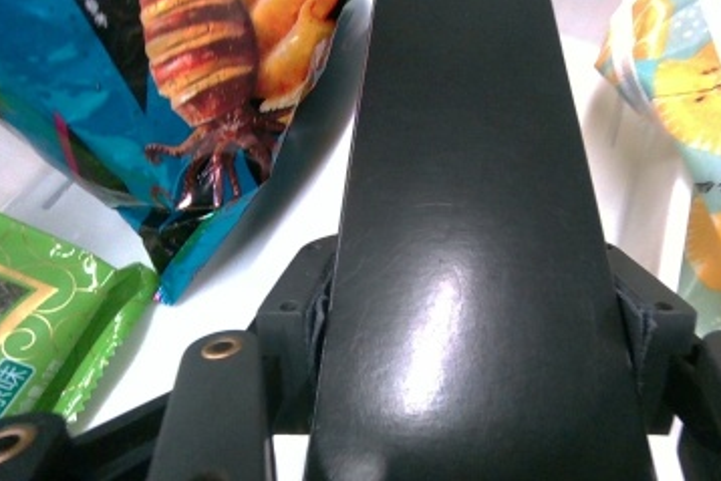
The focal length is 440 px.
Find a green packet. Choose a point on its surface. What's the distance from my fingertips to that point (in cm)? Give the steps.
Where the fingertips would meet: pixel (448, 268), depth ≈ 11.4 cm
Green packet: pixel (65, 302), depth ≈ 11.4 cm
Ahead = object depth - fingertip depth = 11.4 - 11.4 = 0.0 cm
Right of the fingertips ≈ -10.1 cm
Down from the fingertips ≈ 0.9 cm
Total distance = sqrt(ahead^2 + right^2 + down^2) = sqrt(0.0^2 + (-10.1)^2 + 0.9^2) = 10.1 cm
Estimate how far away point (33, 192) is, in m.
0.150
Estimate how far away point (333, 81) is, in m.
0.183
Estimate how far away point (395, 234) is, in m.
0.083
